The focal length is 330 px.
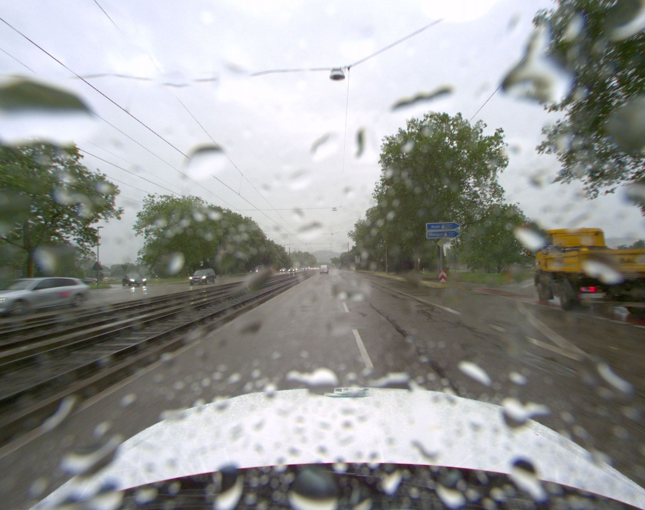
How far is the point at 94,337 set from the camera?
8.58 metres

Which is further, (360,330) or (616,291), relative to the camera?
(616,291)

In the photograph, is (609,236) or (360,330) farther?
(609,236)

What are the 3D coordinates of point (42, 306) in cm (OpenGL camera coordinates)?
(-1127, -210, -1379)

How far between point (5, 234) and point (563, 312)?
123 feet

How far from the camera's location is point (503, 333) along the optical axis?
7.04 m

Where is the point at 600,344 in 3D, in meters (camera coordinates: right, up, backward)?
(5.31, -1.68, -5.93)

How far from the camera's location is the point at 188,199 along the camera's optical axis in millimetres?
57685

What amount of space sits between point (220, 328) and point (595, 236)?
14333 millimetres

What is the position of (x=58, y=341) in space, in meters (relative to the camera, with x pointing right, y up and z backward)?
(-5.88, -1.92, -7.60)

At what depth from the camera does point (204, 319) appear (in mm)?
10419

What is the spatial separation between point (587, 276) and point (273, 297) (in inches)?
503

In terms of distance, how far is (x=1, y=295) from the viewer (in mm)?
13196

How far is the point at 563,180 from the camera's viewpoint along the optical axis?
1854cm

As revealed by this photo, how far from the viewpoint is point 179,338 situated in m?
7.99

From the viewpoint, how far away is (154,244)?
54.1 meters

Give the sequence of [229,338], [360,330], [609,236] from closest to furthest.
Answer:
[229,338] < [360,330] < [609,236]

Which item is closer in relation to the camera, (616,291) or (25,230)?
(616,291)

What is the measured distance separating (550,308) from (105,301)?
66.5ft

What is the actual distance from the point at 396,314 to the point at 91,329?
8.97m

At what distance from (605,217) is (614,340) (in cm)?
411

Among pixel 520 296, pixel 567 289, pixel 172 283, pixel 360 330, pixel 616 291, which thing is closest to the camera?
pixel 360 330

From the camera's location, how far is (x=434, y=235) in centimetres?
2416
